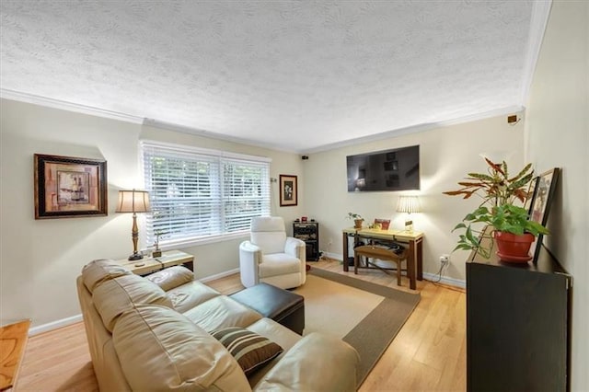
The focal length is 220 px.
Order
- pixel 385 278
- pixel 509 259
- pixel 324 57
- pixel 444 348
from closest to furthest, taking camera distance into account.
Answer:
pixel 509 259 → pixel 324 57 → pixel 444 348 → pixel 385 278

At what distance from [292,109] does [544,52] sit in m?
1.96

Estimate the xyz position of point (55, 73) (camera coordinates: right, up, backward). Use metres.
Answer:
(-1.92, 0.99, -1.75)

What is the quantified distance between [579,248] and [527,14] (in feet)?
4.31

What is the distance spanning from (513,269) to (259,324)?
4.79 feet

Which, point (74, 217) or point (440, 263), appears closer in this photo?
point (74, 217)

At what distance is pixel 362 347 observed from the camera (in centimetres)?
191

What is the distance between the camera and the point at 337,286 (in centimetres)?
313

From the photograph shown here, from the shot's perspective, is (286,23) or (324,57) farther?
(324,57)

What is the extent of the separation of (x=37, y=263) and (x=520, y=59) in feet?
15.2

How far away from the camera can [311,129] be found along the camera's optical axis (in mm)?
3293

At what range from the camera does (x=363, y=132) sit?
3.52 metres

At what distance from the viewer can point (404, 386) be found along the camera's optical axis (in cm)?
152

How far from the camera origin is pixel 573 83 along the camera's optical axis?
88cm

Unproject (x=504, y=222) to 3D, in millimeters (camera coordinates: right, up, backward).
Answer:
(962, -120, -999)

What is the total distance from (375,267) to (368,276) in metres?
0.39

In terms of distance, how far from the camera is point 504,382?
1.01 m

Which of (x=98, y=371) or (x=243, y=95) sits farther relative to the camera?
(x=243, y=95)

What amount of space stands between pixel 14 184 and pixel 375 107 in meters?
3.72

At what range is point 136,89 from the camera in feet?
6.66

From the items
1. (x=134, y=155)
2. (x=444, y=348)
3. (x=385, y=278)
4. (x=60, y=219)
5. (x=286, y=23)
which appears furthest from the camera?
(x=385, y=278)

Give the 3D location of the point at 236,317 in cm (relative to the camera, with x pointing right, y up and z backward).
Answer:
(-41, -87, -156)

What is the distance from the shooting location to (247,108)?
2.48 metres
